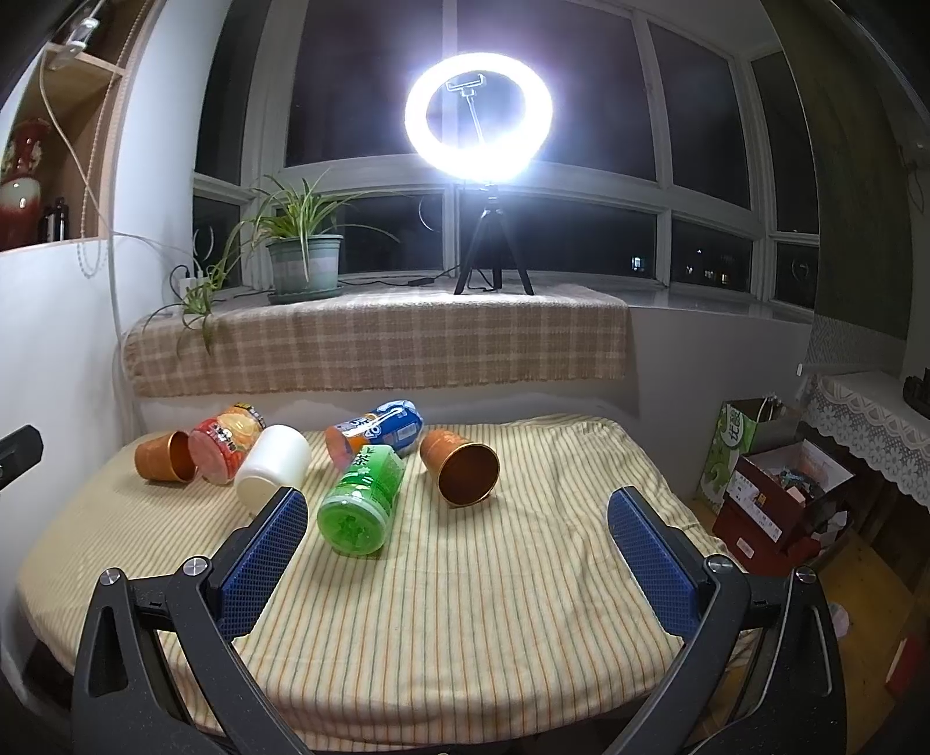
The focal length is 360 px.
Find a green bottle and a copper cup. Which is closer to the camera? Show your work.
Green bottle: at (356, 512), depth ≈ 27.3 cm
Copper cup: at (463, 467), depth ≈ 39.1 cm
Compare the depths: 27.3 < 39.1
Answer: green bottle
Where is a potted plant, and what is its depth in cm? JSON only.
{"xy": [298, 226], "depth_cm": 52.5}
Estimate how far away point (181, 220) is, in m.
0.600
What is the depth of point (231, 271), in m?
1.019
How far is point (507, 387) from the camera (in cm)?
54.8
